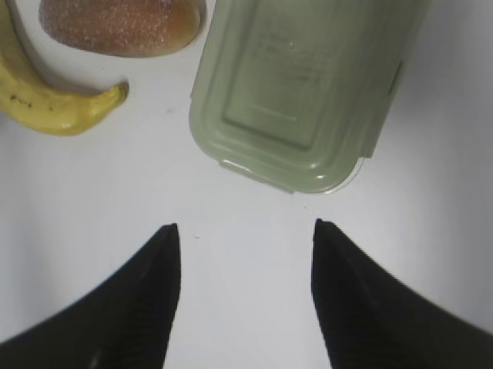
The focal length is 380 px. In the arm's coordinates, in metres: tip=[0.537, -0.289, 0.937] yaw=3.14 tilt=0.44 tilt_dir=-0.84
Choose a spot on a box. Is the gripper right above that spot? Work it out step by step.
Box: at (307, 92)
Where the gripper would land: (293, 197)
Offset right in the image ≈ 0.008 m
Offset up in the image ≈ 0.058 m
Image right, in the arm's axes = (cos(yaw), sin(yaw)) = (cos(3.14), sin(3.14)) = (-1.000, 0.002)
Image up, in the arm's axes = (-sin(yaw), cos(yaw)) = (-0.002, -1.000)
Move = offset right × image right + offset up × image up = 0.008 × (-1.000, 0.002) + 0.058 × (-0.002, -1.000) = (-0.008, -0.058) m
New position = tip + move = (0.537, -0.289) + (-0.008, -0.058) = (0.529, -0.347) m
Distance to move = √((-0.008)² + (-0.058)²) = 0.059 m
Lined up (within 0.02 m)? 0.059 ≥ 0.02, so no
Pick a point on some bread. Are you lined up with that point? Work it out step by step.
Bread: at (123, 26)
Where the gripper would land: (293, 197)
Offset right in the image ≈ -0.110 m
Offset up in the image ≈ 0.104 m
Image right, in the arm's axes = (cos(yaw), sin(yaw)) = (cos(3.14), sin(3.14)) = (-1.000, 0.002)
Image up, in the arm's axes = (-sin(yaw), cos(yaw)) = (-0.002, -1.000)
Move = offset right × image right + offset up × image up = -0.110 × (-1.000, 0.002) + 0.104 × (-0.002, -1.000) = (0.110, -0.104) m
New position = tip + move = (0.537, -0.289) + (0.110, -0.104) = (0.647, -0.393) m
Distance to move = √(0.110² + (-0.104)²) = 0.151 m
Lined up (within 0.02 m)? 0.151 ≥ 0.02, so no
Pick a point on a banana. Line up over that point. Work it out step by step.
Banana: at (54, 104)
Where the gripper would land: (293, 197)
Offset right in the image ≈ -0.192 m
Offset up in the image ≈ 0.059 m
Image right, in the arm's axes = (cos(yaw), sin(yaw)) = (cos(3.14), sin(3.14)) = (-1.000, 0.002)
Image up, in the arm's axes = (-sin(yaw), cos(yaw)) = (-0.002, -1.000)
Move = offset right × image right + offset up × image up = -0.192 × (-1.000, 0.002) + 0.059 × (-0.002, -1.000) = (0.192, -0.059) m
New position = tip + move = (0.537, -0.289) + (0.192, -0.059) = (0.729, -0.348) m
Distance to move = √(0.192² + (-0.059)²) = 0.201 m
Already lined up (within 0.02 m)? 0.201 ≥ 0.02, so no
